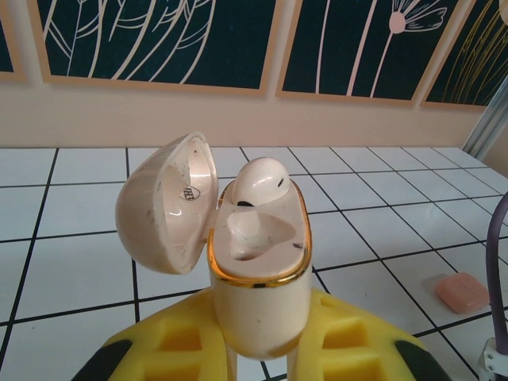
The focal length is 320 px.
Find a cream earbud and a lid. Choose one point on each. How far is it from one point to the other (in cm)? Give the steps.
Cream earbud: at (262, 182), depth: about 8.1 cm
Lid: at (177, 216), depth: about 8.3 cm
Difference in the image plane: about 2.4 cm
Depth difference = 8.3 - 8.1 = 0.2 cm
Straight-line distance = sqrt(difference in the image plane^2 + depth difference^2) = sqrt(2.4^2 + 0.2^2) = 2.4 cm
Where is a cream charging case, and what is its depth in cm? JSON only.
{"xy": [232, 230], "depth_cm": 7.3}
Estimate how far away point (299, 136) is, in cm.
62.5
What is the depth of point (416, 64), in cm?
61.5
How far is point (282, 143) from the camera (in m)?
0.621
